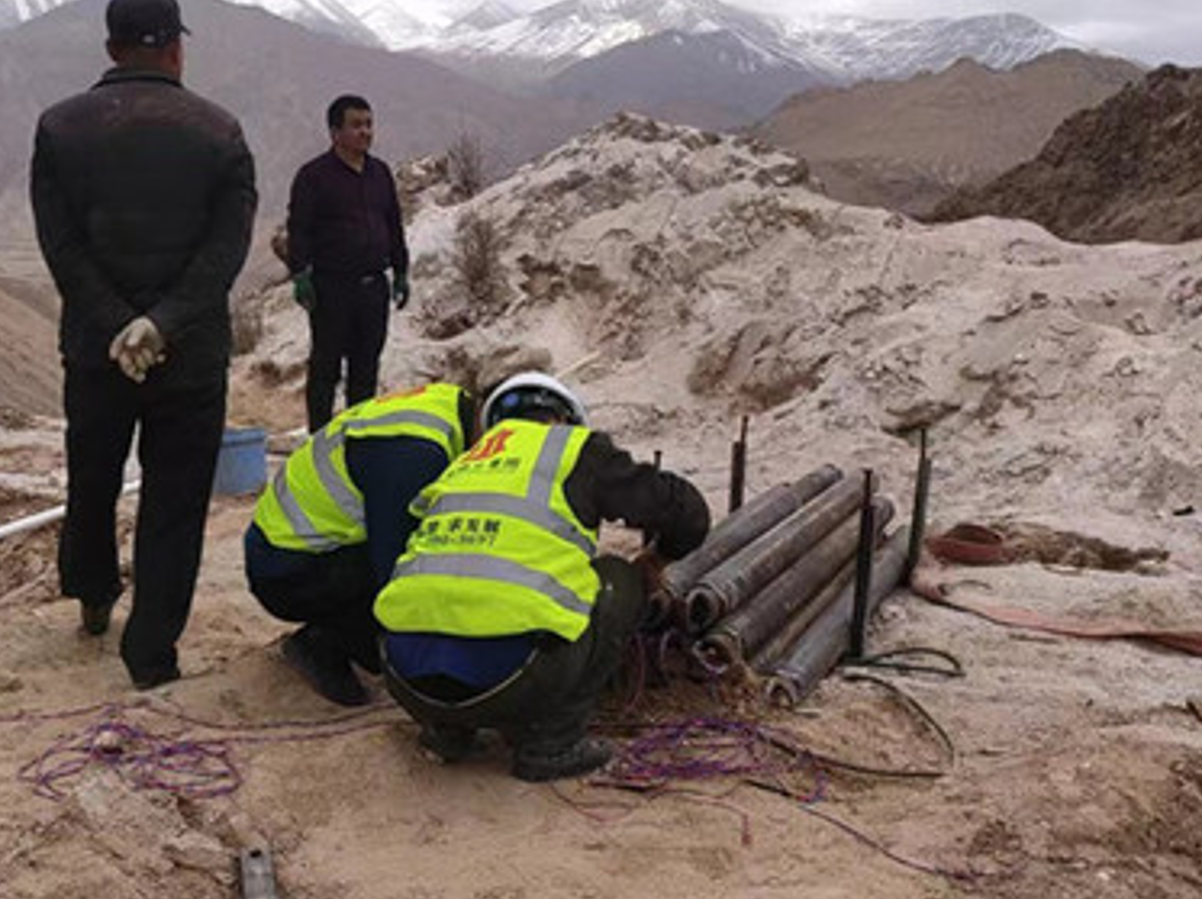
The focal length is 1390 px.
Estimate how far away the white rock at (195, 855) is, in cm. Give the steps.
Endpoints: (166, 845), (233, 858)
Actual span: about 15.7 cm
Span in pixels = sqrt((233 - 166)^2 + (858 - 845)^2) = 68 px
Distance = focal length * actual span / span in pixels = 1390 * 15.7 / 68 = 320.9 cm
